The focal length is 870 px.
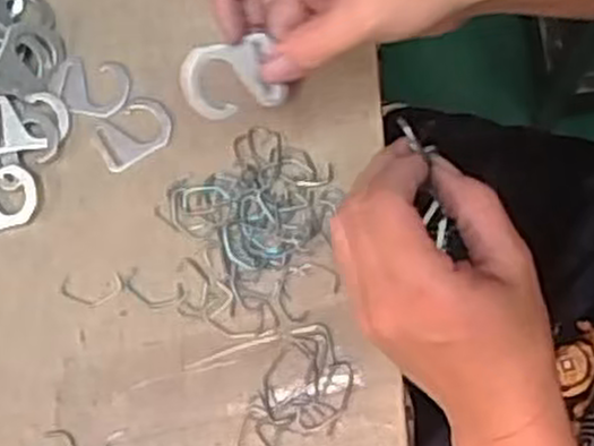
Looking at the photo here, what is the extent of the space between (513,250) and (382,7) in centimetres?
11.7

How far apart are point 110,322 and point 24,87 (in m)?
0.146

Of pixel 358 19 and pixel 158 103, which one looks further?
pixel 158 103

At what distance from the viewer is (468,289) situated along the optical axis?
0.329m

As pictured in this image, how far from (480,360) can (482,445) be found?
0.043 meters

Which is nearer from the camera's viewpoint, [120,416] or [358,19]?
[358,19]

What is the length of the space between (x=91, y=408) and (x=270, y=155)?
0.538 ft

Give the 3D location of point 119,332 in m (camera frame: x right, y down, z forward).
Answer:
(-0.094, 0.057, 0.477)

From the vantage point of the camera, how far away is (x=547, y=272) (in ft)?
1.952

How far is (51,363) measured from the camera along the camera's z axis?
0.476 meters

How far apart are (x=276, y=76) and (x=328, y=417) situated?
0.579 feet

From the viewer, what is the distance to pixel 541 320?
346mm

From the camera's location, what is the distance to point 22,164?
0.503 metres

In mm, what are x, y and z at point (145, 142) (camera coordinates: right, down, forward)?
(-87, -47, 507)

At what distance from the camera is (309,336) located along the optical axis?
18.25 inches

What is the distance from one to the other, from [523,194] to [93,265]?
334 millimetres

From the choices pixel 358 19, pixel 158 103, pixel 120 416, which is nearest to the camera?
pixel 358 19

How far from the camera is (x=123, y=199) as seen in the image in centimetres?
50.0

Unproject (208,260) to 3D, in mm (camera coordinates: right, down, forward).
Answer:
(-48, 20, 483)

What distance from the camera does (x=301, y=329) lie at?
465 mm

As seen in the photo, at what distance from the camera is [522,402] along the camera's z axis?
1.141ft

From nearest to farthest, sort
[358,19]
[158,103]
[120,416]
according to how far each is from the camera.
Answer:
[358,19]
[120,416]
[158,103]
